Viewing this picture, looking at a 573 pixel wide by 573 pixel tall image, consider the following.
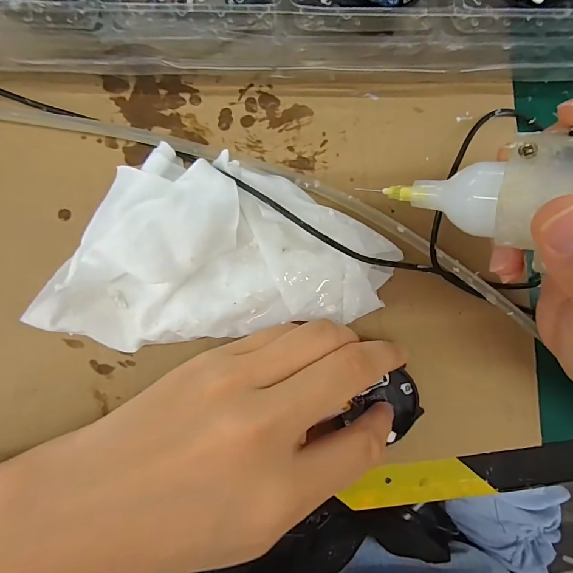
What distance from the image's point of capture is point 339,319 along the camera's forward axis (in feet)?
0.566

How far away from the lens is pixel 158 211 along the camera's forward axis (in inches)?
5.90

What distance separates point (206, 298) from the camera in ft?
0.542

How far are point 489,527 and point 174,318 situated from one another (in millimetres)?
355

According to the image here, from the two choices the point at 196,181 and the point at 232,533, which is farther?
the point at 196,181

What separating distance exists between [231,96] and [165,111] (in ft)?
0.109

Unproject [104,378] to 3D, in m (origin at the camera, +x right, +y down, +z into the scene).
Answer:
(-0.084, 0.042, 0.186)

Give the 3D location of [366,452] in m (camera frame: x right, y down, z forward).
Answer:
(0.031, 0.062, 0.138)

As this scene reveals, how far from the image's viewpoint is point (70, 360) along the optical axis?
7.28 inches

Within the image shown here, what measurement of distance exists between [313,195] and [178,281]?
0.075 m

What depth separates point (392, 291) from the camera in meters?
0.184

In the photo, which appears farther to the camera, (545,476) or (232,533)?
(545,476)

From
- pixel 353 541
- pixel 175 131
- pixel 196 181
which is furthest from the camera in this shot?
pixel 353 541

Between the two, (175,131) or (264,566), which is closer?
(175,131)

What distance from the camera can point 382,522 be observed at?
292mm

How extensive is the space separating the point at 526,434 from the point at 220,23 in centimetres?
25.0

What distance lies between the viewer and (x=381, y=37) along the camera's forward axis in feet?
0.506

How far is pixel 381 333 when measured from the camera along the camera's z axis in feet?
0.610

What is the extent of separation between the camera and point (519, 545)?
33.4 centimetres

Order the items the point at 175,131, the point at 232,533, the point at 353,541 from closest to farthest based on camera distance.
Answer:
the point at 232,533 → the point at 175,131 → the point at 353,541

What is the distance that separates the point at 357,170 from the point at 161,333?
0.404 ft

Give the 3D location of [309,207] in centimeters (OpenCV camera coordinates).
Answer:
(1.2, -3.8, 16.4)

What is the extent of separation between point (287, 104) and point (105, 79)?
0.089 m
